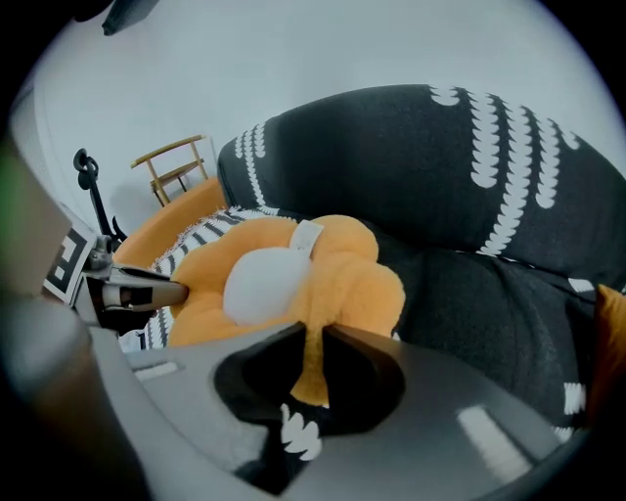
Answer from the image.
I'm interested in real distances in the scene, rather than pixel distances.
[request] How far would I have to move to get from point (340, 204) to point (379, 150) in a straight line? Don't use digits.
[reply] thirteen centimetres
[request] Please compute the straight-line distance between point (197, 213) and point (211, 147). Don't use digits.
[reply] forty-one centimetres
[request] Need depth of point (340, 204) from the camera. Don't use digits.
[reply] thirty-one centimetres
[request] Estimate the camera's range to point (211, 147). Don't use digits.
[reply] sixty centimetres
